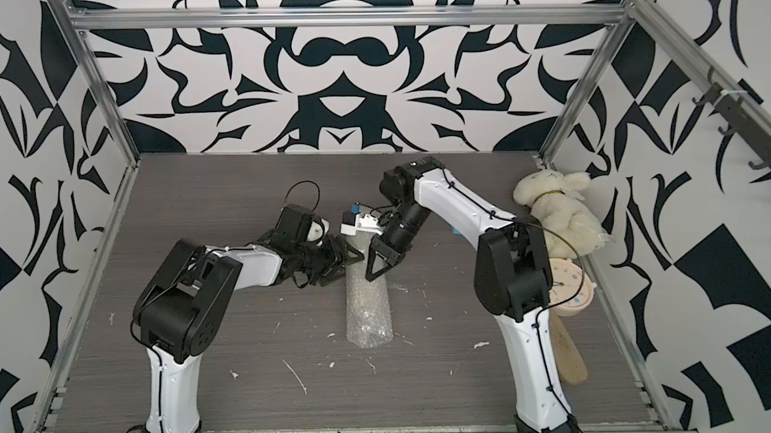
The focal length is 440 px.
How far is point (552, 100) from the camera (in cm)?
114.5
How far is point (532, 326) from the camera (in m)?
0.624
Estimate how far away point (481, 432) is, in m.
0.805
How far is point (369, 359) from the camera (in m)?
0.874
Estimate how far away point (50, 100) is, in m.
0.912
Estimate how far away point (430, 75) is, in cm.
108.1
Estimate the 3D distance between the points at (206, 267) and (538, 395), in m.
0.514
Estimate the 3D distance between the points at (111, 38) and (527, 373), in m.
1.052
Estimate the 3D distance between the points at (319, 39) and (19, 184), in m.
0.683
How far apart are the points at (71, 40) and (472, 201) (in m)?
0.912
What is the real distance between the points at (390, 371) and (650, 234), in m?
0.601
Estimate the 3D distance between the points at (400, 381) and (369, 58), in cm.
71.3
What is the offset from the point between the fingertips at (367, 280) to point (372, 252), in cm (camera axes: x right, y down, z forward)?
0.7, -6.1, -2.9
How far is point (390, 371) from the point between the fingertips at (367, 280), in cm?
18.2
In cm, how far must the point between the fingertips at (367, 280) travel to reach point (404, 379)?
20.3
